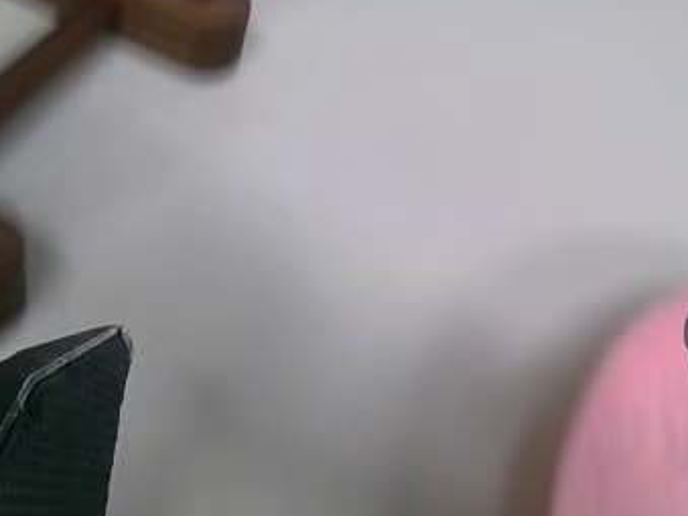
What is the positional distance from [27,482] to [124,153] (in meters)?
0.127

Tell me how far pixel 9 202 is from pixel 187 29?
7.0 cm

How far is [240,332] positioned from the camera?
161 millimetres

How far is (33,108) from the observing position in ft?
0.611

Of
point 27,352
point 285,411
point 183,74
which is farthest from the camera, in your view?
point 183,74

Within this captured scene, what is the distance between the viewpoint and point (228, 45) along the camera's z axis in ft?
0.700

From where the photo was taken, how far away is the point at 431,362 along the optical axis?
0.554 ft

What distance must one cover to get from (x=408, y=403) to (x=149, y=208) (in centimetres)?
7.1

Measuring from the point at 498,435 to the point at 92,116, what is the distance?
0.387ft

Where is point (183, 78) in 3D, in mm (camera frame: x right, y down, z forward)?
(-41, -46, 208)

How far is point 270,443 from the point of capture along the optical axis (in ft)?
0.481

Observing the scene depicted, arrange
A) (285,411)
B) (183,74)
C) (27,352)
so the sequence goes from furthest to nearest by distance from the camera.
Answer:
(183,74) > (285,411) > (27,352)

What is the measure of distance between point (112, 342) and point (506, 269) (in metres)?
0.118

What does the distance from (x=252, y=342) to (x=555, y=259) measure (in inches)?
3.18

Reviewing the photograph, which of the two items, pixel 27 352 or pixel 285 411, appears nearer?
pixel 27 352

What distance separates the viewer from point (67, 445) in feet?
0.258

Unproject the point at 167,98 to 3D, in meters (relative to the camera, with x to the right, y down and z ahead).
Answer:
(-0.044, -0.040, 0.202)

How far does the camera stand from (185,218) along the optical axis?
17.8cm

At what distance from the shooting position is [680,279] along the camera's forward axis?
0.202 m

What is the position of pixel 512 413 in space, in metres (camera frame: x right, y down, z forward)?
(0.035, 0.032, 0.164)

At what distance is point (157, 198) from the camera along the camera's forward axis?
17.9 centimetres
